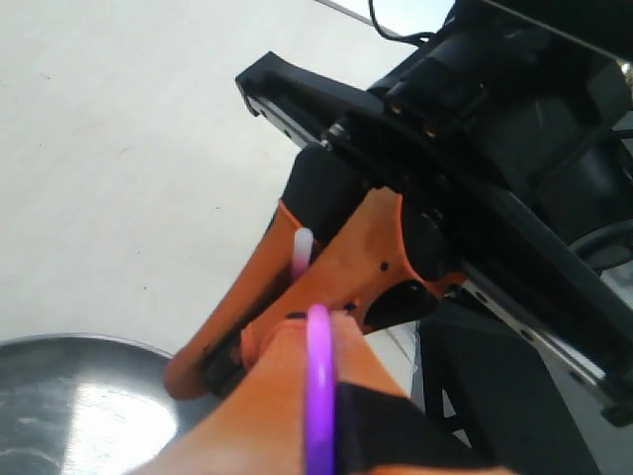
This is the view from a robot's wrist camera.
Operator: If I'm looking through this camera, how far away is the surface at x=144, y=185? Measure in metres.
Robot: 0.393 m.
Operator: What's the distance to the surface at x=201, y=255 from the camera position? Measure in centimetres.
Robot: 37.4 cm.
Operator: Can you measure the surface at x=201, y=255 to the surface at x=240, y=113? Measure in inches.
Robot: 6.6 in.
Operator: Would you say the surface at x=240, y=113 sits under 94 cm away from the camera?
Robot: Yes.
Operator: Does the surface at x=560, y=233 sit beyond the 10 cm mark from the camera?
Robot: Yes.
